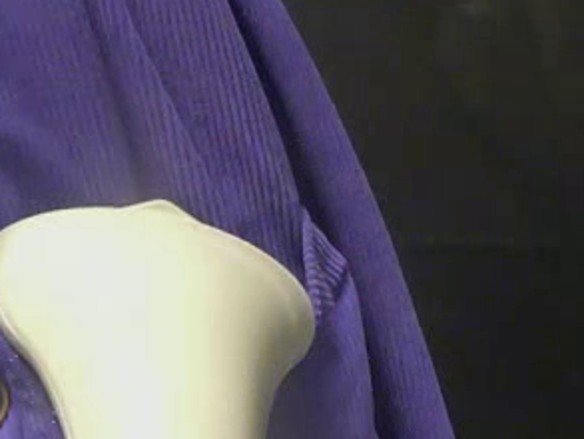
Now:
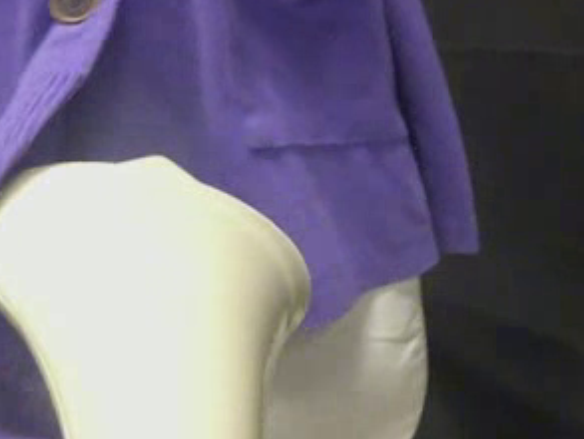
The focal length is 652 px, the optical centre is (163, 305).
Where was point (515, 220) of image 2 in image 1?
[482, 426]
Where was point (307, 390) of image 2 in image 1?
out of view
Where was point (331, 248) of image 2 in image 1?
out of view
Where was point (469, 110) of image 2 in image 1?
[423, 311]
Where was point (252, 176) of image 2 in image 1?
out of view
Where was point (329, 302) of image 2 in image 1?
out of view
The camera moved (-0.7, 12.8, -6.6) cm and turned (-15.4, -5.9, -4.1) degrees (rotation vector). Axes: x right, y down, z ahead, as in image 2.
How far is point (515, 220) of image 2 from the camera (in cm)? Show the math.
In image 1: (482, 426)
Lens distortion: too large to triangulate
Depth ~ 72.1 cm
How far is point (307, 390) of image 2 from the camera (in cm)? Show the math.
In image 1: out of view, so can't triangulate
Depth ~ 39.0 cm
